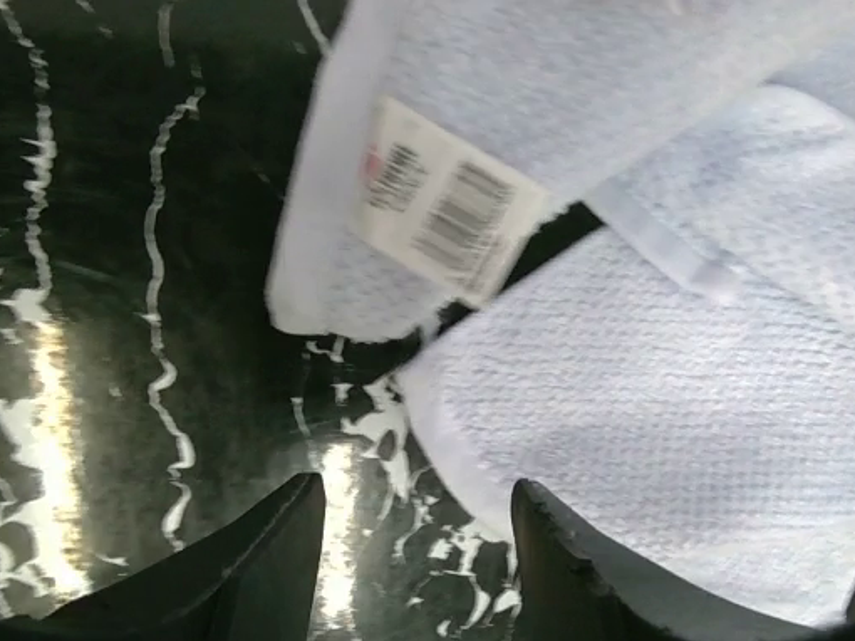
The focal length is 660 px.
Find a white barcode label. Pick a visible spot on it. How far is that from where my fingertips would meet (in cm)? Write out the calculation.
Where the fingertips would meet: at (418, 494), depth: about 14.9 cm
White barcode label: at (445, 208), depth: about 14.1 cm
Forward = object depth - fingertip depth = 14.1 - 14.9 = -0.8 cm
Right of the fingertips: about 0.6 cm
Down from the fingertips: about -6.3 cm
Straight-line distance = sqrt(forward^2 + right^2 + down^2) = sqrt((-0.8)^2 + 0.6^2 + (-6.3)^2) = 6.4 cm
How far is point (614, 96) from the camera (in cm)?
14.2
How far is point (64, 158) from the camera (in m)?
0.156
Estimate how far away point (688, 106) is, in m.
0.146
